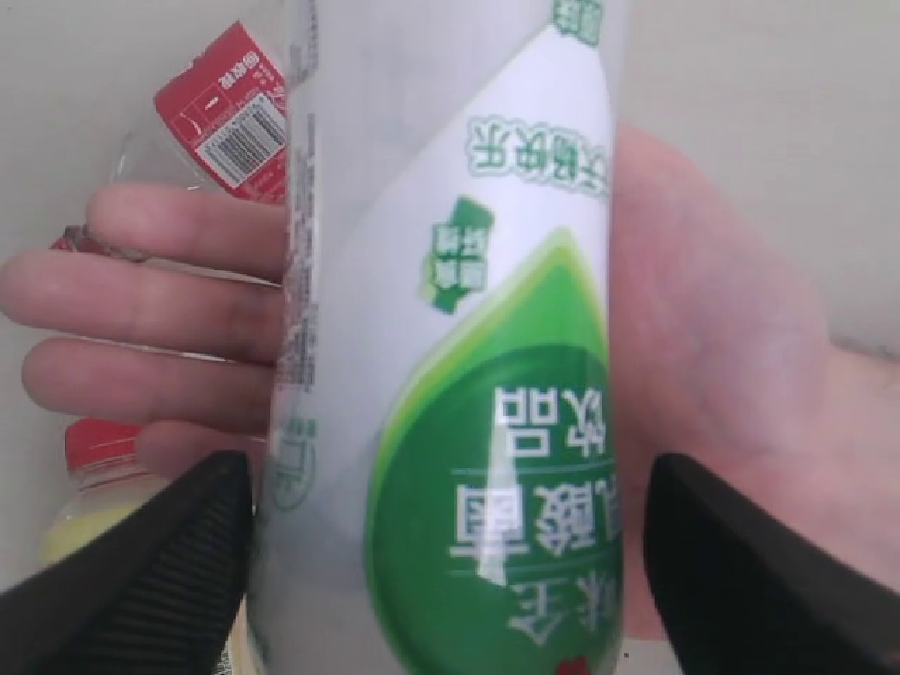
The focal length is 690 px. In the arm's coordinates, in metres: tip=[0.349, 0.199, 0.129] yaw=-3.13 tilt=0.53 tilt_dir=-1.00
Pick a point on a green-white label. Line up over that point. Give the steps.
Green-white label: pixel (464, 353)
Where the gripper would land: (456, 504)
Error right in the picture ~ 0.009 m
Error up in the picture ~ 0.026 m
Picture right, in the arm's axes = (cos(yaw), sin(yaw)) = (cos(-3.13), sin(-3.13)) = (-1.000, -0.012)
Picture up, in the arm's axes = (-sin(yaw), cos(yaw)) = (0.012, -1.000)
Move = error right * picture right + error up * picture up = 0.009 * (-1.000, -0.012) + 0.026 * (0.012, -1.000) = (-0.009, -0.026) m
Goal = tip + move = (0.349, 0.199) + (-0.009, -0.026) = (0.340, 0.173) m
Distance to move = sqrt((-0.009)**2 + (-0.026)**2) = 0.028 m
Already lined up (within 0.02 m)? 0.028 >= 0.02, so no
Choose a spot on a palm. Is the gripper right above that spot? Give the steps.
Palm: pixel (717, 324)
Where the gripper would land: (456, 504)
Error right in the picture ~ 0.045 m
Error up in the picture ~ 0.033 m
Picture right, in the arm's axes = (cos(yaw), sin(yaw)) = (cos(-3.13), sin(-3.13)) = (-1.000, -0.012)
Picture up, in the arm's axes = (-sin(yaw), cos(yaw)) = (0.012, -1.000)
Move = error right * picture right + error up * picture up = 0.045 * (-1.000, -0.012) + 0.033 * (0.012, -1.000) = (-0.045, -0.034) m
Goal = tip + move = (0.349, 0.199) + (-0.045, -0.034) = (0.304, 0.165) m
Distance to move = sqrt((-0.045)**2 + (-0.034)**2) = 0.056 m
Lined up (within 0.02 m)? 0.056 >= 0.02, so no
